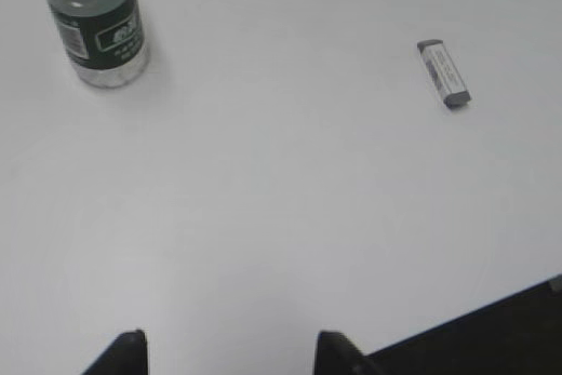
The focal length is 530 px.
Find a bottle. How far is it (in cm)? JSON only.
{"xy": [96, 18], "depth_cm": 34.0}
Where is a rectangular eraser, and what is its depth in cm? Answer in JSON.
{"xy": [440, 65], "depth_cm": 40.0}
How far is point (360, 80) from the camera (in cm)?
40.6
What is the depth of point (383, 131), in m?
0.39
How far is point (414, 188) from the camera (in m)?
0.37
